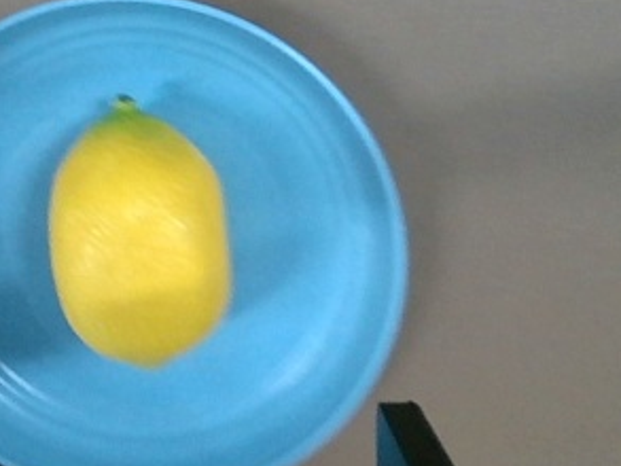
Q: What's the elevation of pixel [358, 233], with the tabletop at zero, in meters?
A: Its height is 0.015 meters.
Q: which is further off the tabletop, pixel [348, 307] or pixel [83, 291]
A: It's pixel [83, 291].
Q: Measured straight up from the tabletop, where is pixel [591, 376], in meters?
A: Its height is 0.000 meters.
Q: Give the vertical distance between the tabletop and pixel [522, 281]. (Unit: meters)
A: Its height is 0.000 meters.
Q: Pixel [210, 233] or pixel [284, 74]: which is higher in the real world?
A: Pixel [210, 233] is higher.
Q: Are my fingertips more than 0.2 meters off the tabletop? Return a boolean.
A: False.
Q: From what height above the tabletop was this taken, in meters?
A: It's 0.303 meters up.
